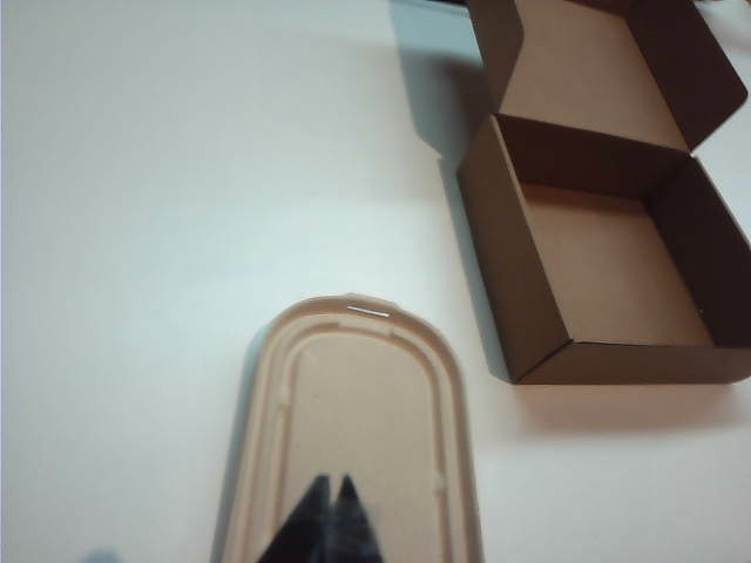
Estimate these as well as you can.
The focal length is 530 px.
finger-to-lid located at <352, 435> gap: 20 cm
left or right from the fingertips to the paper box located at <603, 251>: right
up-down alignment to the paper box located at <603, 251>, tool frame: down: 11 cm
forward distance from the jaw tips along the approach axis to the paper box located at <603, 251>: 34 cm
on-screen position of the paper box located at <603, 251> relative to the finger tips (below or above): above
